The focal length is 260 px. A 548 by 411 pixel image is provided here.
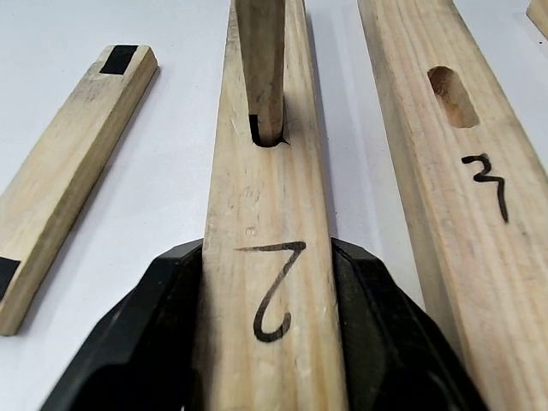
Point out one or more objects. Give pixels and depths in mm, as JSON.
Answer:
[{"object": "crossbar", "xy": [261, 60], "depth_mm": 68}, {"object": "leg", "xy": [274, 215], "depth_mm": 87}]

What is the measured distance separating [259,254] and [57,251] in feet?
0.29

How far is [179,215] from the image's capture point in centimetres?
11.7

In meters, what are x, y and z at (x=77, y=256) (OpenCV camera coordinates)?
(-0.082, 0.013, 0.108)

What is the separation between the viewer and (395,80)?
119 mm

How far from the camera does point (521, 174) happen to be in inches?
3.66

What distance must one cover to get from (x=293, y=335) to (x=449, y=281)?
5.1cm

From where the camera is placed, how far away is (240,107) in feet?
0.35

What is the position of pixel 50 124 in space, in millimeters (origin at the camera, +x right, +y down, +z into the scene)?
(-108, -48, 125)

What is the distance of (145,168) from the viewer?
0.13 metres

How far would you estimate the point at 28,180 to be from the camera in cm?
11.0

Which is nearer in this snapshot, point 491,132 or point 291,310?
point 291,310

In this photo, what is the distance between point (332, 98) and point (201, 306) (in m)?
0.13

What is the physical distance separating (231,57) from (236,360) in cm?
12.8

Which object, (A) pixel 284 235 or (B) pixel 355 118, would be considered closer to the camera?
(A) pixel 284 235

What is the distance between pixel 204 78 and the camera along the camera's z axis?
0.510 ft

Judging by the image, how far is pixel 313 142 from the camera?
0.325 ft

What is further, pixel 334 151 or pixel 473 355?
pixel 334 151
